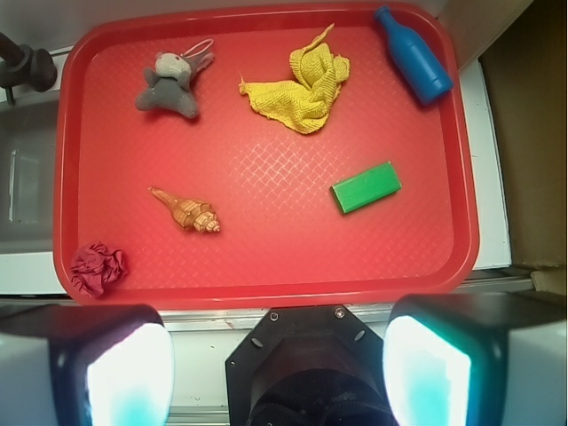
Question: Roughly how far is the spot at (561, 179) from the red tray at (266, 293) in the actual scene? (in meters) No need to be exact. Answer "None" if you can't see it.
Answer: 0.28 m.

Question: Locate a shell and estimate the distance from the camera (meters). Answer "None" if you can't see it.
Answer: (186, 209), 0.28 m

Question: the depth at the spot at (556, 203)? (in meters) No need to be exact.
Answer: 0.23 m.

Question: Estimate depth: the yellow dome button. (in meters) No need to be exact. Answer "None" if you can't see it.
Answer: None

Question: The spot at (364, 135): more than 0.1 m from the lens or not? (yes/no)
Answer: Yes.

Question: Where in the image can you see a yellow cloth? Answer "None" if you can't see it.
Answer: (303, 84)

